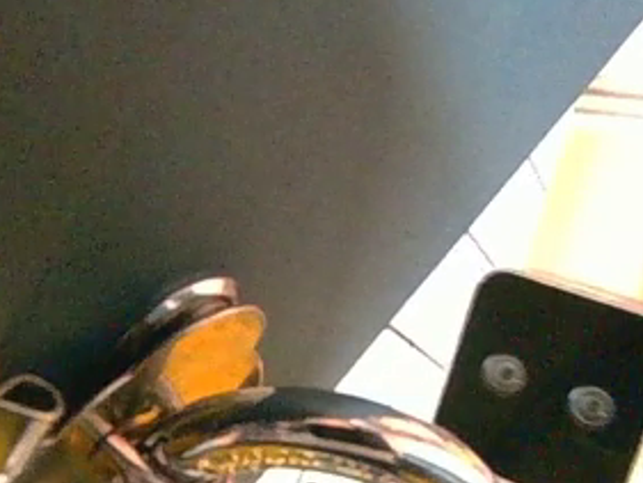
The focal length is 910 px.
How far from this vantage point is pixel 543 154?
0.833m

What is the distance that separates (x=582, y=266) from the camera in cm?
88.6

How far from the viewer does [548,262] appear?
902 millimetres

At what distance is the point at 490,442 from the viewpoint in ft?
0.615

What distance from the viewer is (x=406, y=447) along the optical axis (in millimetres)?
65

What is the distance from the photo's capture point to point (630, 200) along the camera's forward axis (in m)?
0.891

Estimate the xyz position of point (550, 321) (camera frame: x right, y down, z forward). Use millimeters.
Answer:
(46, 16, 184)

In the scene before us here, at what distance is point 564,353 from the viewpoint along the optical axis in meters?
0.183

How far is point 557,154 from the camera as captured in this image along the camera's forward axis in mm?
873

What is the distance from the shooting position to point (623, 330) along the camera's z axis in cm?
17.8
